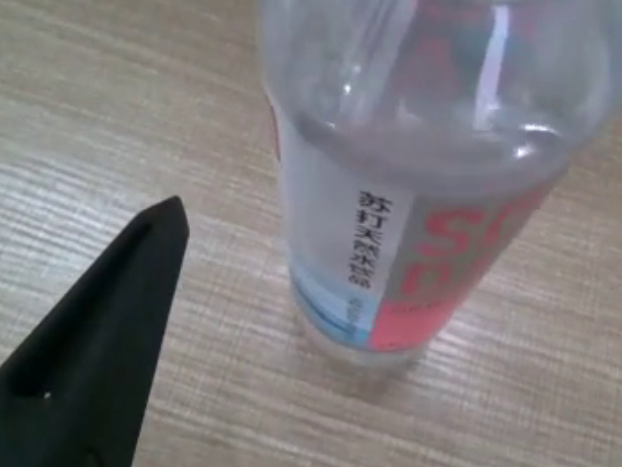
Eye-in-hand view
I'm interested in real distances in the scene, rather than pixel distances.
The vector from point (310,396) to point (538,428) has a length of 90mm.
The vector from point (204,419) to point (238,274) has a length of 58mm.
The vector from point (590,260) to point (149,86) has a length of 212mm.
In this photo, of point (149,86) and point (310,396), the one closer to the camera is point (310,396).
The distance from the camera to point (538,428) is 216mm.
The depth of point (238,274) is 242mm.
